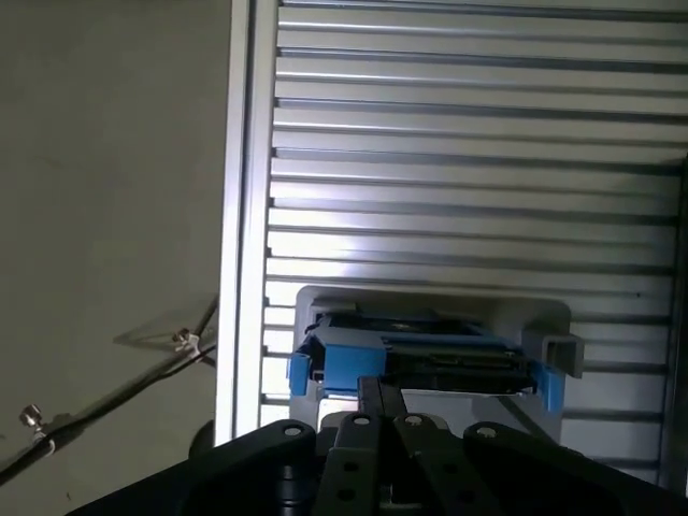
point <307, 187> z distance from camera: 34.6 cm
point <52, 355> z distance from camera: 117.5 cm
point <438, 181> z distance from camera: 34.2 cm
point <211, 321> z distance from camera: 112.8 cm
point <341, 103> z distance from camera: 34.5 cm
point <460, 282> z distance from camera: 34.2 cm
